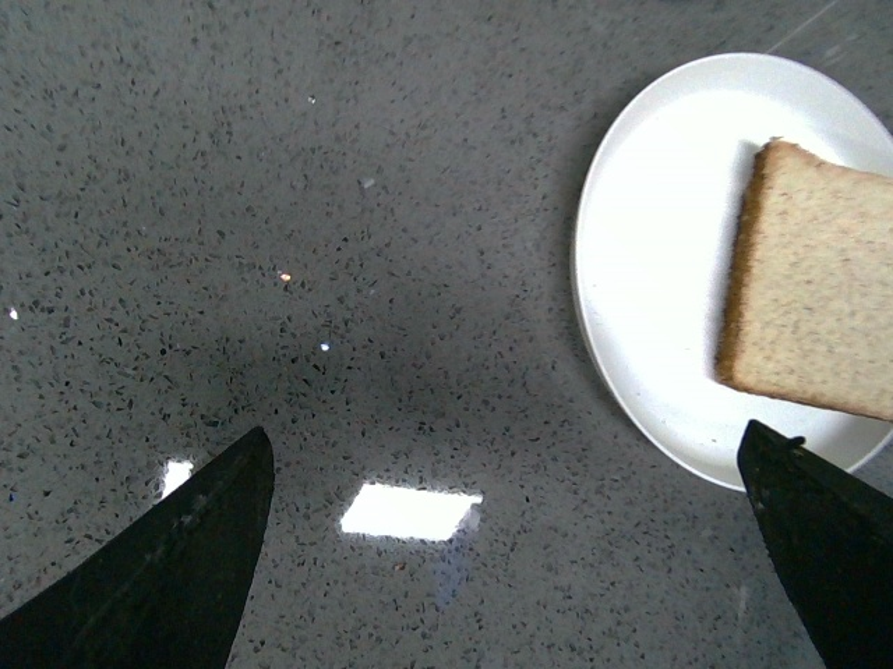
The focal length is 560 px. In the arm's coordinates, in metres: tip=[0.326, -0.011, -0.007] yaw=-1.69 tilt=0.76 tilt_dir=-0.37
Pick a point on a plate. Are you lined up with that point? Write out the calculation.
Plate: pixel (667, 174)
Where the gripper would land if lowered vertically: (400, 449)
Error right in the image ≈ 0.112 m
Error up in the image ≈ 0.120 m
Image right, in the arm's axes = (cos(yaw), sin(yaw)) = (cos(-1.69), sin(-1.69)) = (-0.119, -0.993)
Image up, in the arm's axes = (-sin(yaw), cos(yaw)) = (0.993, -0.119)
Move = error right · image right + error up · image up = 0.112 · (-0.119, -0.993) + 0.120 · (0.993, -0.119) = (0.106, -0.125) m
Goal = tip + move = (0.326, -0.011) + (0.106, -0.125) = (0.432, -0.136) m
Length of the move = √(0.106² + (-0.125)²) = 0.164 m
Lined up (within 0.02 m)? 0.164 ≥ 0.02, so no
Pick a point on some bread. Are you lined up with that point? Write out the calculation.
Bread: pixel (807, 321)
Where the gripper would land if lowered vertically: (400, 449)
Error right in the image ≈ 0.168 m
Error up in the image ≈ 0.056 m
Image right, in the arm's axes = (cos(yaw), sin(yaw)) = (cos(-1.69), sin(-1.69)) = (-0.119, -0.993)
Image up, in the arm's axes = (-sin(yaw), cos(yaw)) = (0.993, -0.119)
Move = error right · image right + error up · image up = 0.168 · (-0.119, -0.993) + 0.056 · (0.993, -0.119) = (0.036, -0.173) m
Goal = tip + move = (0.326, -0.011) + (0.036, -0.173) = (0.362, -0.184) m
Length of the move = √(0.036² + (-0.173)²) = 0.177 m
Lined up (within 0.02 m)? 0.177 ≥ 0.02, so no
